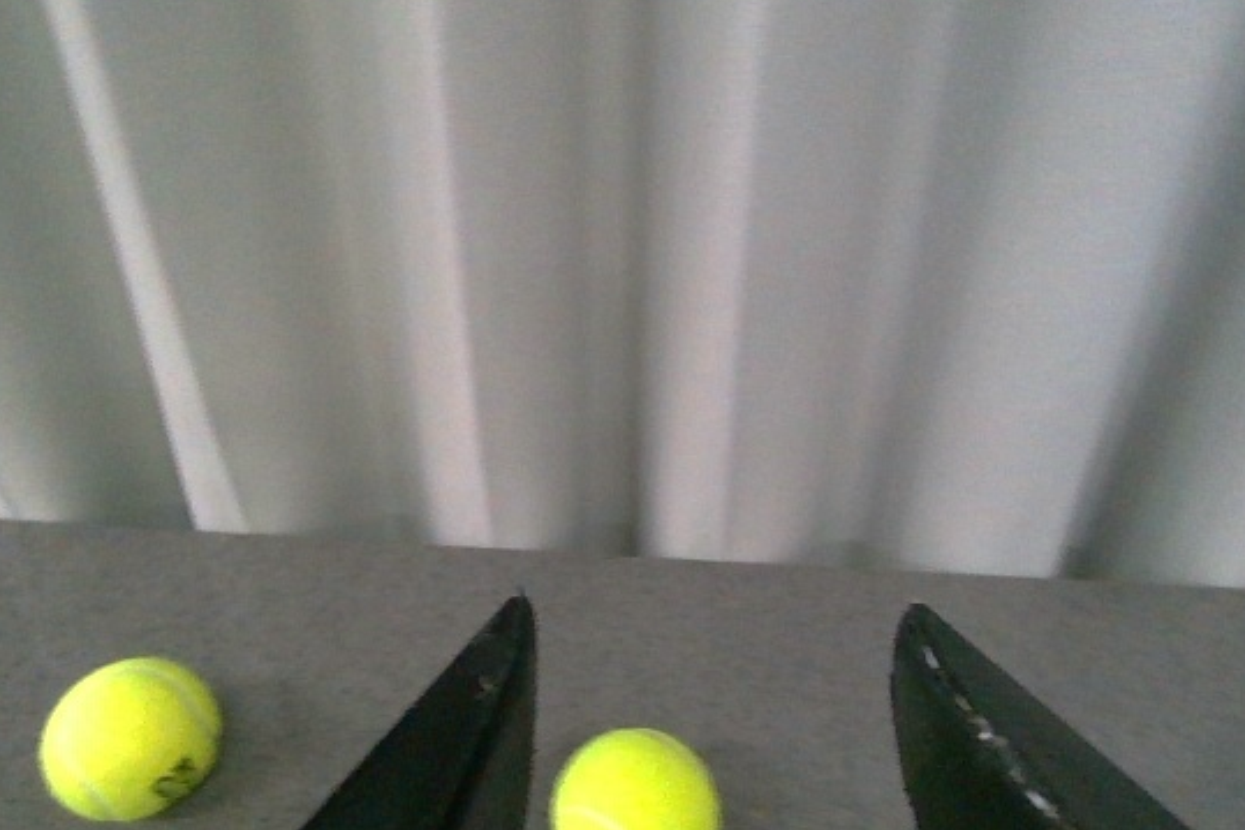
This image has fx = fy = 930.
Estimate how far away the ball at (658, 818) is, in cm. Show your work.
True size ≈ 6.9 cm
Edge pixels: (549, 818), (720, 818)
Size in the image = 720 - 549 = 171 px
Depth = focal length * true size / size in the image = 930 * 6.9 / 171 = 37.5 cm
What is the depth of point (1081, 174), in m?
0.43
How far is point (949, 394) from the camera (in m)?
0.52
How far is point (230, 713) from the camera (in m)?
0.47
